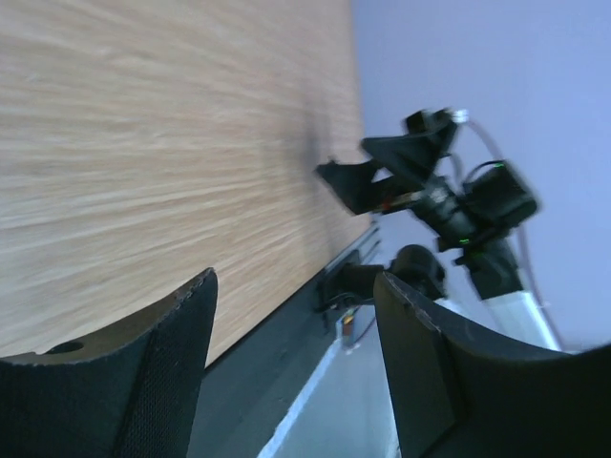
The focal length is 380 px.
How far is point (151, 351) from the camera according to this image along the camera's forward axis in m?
0.082

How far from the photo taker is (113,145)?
212 millimetres

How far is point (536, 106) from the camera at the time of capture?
711 mm

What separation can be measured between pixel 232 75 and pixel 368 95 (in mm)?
548

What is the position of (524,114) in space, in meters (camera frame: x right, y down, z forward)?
(0.423, -0.227, 0.720)

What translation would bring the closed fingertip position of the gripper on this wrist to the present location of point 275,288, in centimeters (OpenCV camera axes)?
(-2.9, 4.2, 24.2)

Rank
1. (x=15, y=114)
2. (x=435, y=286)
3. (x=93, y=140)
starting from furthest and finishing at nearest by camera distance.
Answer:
(x=435, y=286) → (x=93, y=140) → (x=15, y=114)

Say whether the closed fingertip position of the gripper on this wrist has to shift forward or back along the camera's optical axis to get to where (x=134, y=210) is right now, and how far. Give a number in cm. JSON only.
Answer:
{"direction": "forward", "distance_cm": 7.4}

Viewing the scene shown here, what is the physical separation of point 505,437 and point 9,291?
0.188m

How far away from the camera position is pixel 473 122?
753 millimetres

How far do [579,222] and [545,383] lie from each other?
2.760ft

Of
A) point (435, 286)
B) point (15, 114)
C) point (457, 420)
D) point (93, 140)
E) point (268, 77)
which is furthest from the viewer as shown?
point (435, 286)

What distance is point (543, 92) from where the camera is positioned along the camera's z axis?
70.1 cm

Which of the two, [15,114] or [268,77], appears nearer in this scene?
[15,114]

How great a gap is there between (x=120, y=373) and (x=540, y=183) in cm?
83.9

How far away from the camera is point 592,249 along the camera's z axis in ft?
2.377

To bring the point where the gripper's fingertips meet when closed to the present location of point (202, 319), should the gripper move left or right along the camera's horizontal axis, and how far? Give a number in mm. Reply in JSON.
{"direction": "left", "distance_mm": 31}

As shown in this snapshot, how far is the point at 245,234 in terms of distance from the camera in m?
0.341

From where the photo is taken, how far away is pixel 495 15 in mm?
704

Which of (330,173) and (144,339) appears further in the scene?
(330,173)

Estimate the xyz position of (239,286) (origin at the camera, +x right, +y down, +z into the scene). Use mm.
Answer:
(-59, 48, 327)

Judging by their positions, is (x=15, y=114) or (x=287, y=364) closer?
(x=15, y=114)

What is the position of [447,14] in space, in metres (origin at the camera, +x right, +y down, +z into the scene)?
(0.278, -0.427, 0.732)

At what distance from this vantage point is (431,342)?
0.086m

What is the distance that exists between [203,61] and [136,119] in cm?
9.5

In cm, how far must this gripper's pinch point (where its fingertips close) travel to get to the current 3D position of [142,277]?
12.5

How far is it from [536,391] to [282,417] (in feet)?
1.236
